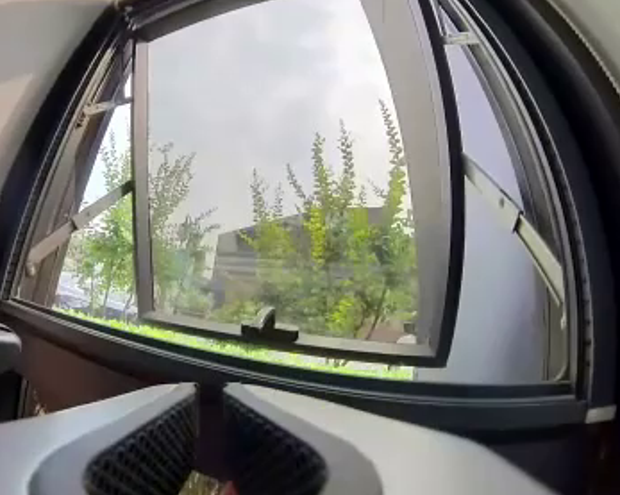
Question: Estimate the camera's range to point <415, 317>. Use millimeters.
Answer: Somewhere near 552 millimeters.

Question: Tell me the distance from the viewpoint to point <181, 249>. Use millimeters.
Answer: I'd say 577 millimeters.

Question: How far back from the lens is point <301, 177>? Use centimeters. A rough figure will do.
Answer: Looks like 54 centimeters.

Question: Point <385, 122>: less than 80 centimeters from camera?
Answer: yep

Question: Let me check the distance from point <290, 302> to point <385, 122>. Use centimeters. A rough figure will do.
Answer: I get 40 centimeters.

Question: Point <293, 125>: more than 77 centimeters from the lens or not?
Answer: nope

